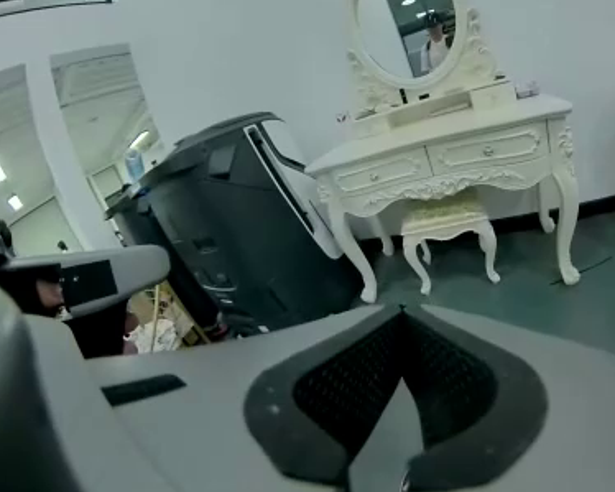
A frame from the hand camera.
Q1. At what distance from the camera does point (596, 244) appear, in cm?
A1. Roughly 66.7 centimetres.

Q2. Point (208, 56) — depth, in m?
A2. Roughly 1.337 metres.

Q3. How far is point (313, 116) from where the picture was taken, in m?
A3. Roughly 1.216 metres.

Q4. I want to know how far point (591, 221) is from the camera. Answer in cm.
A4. Roughly 74.5 centimetres.

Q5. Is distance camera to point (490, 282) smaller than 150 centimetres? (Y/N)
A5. Y.

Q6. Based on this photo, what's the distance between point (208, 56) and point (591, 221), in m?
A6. Roughly 2.472 metres.

